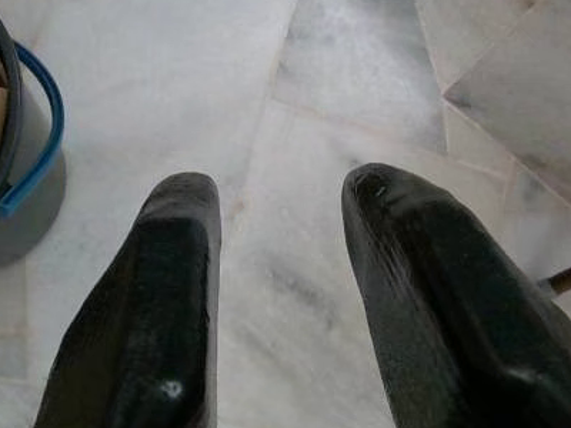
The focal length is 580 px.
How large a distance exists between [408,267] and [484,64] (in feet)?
2.547

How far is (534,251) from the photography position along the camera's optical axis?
76.2 cm

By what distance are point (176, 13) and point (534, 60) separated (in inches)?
18.90

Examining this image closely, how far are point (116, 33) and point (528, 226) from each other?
1.895 ft

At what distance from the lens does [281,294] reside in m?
0.708

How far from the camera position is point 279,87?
733 mm

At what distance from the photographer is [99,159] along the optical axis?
0.691 metres

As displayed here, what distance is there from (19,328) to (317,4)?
0.551 m

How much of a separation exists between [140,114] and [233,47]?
148mm

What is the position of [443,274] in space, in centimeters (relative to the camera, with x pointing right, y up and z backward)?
(1.7, -0.6, -6.6)

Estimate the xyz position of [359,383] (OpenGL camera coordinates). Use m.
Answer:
(0.083, -0.196, -0.712)

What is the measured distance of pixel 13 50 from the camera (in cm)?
43.1

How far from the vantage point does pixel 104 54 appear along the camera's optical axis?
0.704 metres

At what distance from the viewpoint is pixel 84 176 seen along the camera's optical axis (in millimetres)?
686

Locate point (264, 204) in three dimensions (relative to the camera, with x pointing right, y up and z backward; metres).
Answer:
(-0.028, 0.012, -0.716)

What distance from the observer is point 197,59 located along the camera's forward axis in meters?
0.720

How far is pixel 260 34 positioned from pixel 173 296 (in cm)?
71.6

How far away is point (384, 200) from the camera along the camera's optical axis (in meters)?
0.083
